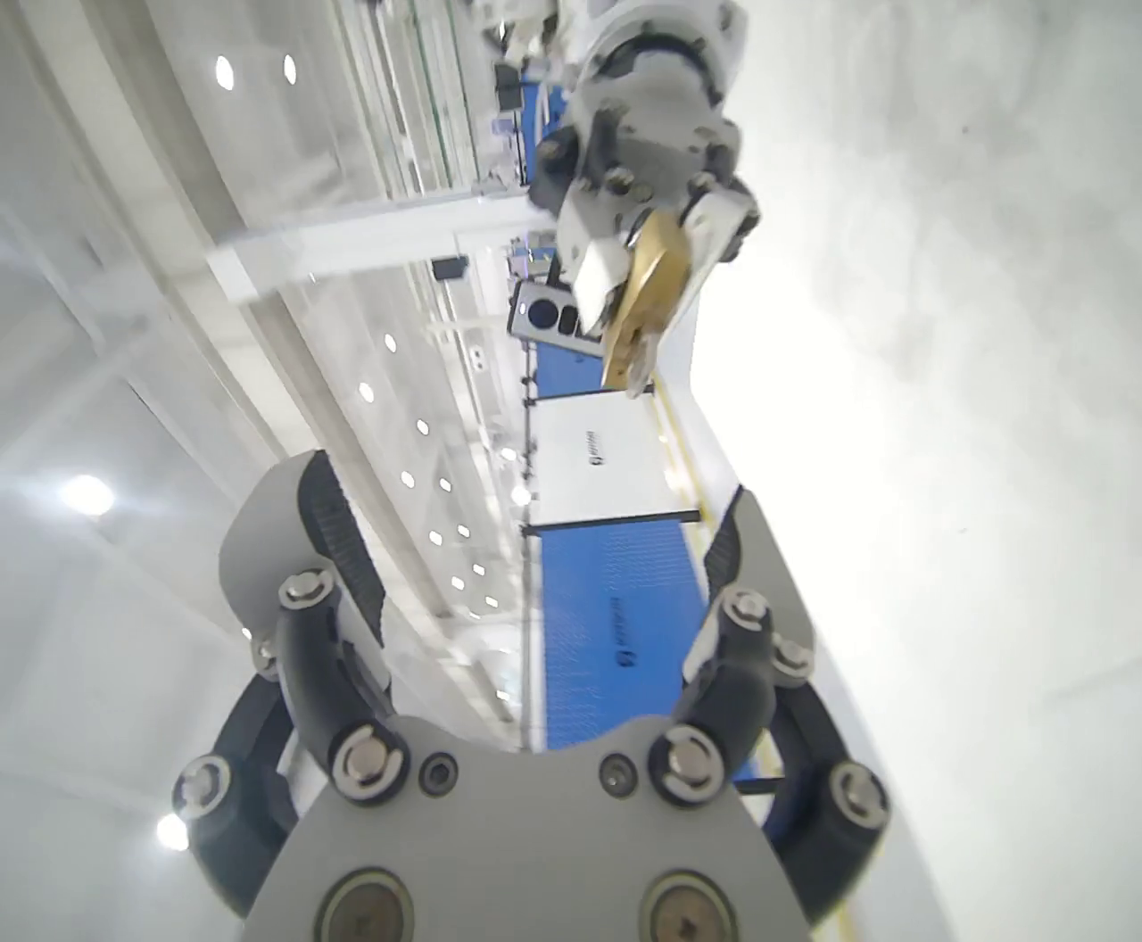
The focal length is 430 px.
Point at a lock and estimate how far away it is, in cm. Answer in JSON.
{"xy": [644, 312], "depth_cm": 12.1}
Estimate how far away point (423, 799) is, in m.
0.05
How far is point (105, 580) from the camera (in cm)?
265.8
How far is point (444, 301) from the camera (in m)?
5.23
